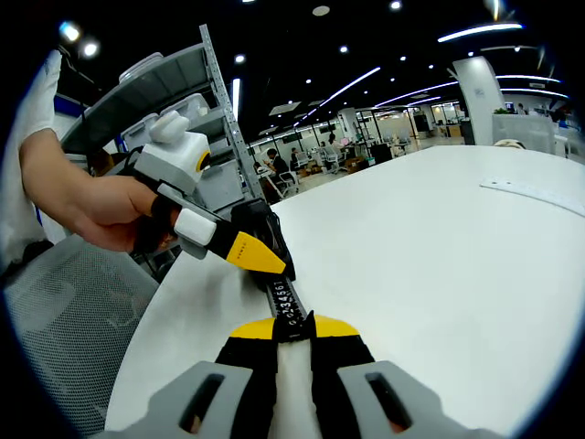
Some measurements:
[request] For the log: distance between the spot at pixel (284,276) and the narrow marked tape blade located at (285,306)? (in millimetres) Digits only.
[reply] 46
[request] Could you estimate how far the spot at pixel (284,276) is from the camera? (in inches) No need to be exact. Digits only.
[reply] 7
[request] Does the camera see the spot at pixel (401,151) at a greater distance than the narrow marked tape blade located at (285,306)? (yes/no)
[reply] yes
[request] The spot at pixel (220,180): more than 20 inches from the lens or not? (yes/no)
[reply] yes
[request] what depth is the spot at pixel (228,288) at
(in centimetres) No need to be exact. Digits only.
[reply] 22
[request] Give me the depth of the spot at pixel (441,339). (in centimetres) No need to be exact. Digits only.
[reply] 7
